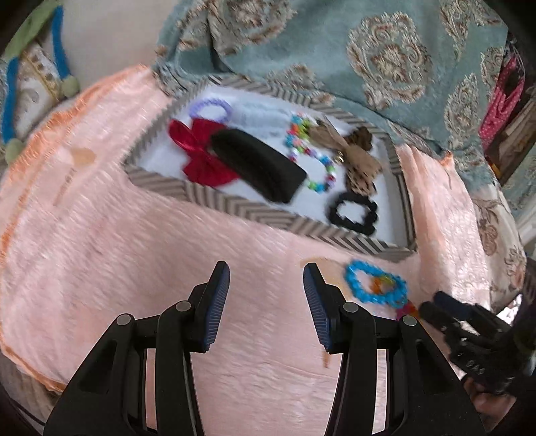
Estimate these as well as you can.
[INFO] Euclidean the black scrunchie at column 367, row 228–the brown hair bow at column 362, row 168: 0.082 m
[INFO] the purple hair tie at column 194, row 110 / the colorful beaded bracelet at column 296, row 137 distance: 0.159 m
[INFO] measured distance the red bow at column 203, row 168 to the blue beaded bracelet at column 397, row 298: 0.243 m
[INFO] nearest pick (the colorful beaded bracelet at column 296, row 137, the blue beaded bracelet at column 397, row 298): the blue beaded bracelet
